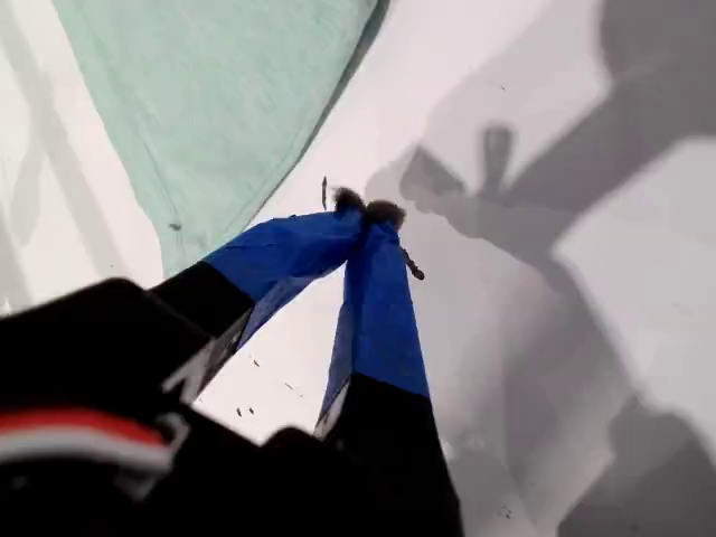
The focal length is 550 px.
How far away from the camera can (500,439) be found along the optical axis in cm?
20.5

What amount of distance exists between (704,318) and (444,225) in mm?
83

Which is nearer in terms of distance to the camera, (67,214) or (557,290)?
(557,290)

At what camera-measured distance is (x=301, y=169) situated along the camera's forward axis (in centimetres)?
22.9

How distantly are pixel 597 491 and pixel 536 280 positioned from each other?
0.074 metres

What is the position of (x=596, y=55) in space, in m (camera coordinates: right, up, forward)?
(0.067, 0.059, 0.154)

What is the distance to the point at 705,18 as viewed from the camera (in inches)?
5.45

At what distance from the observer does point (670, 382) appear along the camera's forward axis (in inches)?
6.52

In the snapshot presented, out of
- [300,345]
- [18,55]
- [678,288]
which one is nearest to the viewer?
[678,288]

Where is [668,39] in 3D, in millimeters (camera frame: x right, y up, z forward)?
(82, 60, 144)

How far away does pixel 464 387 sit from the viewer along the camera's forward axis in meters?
0.209

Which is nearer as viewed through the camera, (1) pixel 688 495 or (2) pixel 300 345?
(1) pixel 688 495

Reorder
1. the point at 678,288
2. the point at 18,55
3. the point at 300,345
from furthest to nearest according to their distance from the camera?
the point at 18,55 → the point at 300,345 → the point at 678,288

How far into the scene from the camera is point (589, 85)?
157mm

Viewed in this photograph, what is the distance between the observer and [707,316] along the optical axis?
0.156 m

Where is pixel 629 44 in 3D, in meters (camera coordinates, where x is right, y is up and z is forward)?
(0.074, 0.060, 0.149)

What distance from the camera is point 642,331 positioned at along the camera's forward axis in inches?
6.57

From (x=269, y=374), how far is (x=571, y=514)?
15.2 cm

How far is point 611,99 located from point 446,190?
2.27 inches

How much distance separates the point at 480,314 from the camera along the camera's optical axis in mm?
197

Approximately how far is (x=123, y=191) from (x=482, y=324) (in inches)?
8.97

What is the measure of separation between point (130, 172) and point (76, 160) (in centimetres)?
6.7
